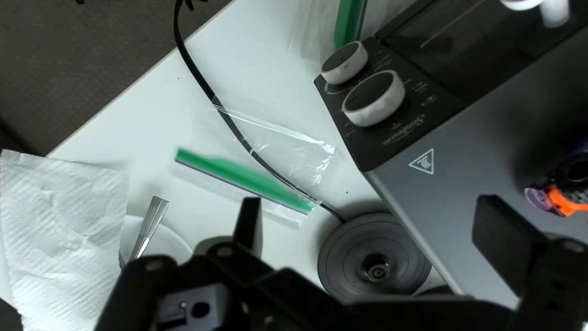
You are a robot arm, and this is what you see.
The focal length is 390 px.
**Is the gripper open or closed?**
It's open.

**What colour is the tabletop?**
The tabletop is white.

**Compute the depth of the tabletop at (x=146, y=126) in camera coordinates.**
43.5cm

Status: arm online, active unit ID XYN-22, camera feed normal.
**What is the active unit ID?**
XYN-22

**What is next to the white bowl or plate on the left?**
A white paper towel is next to it.

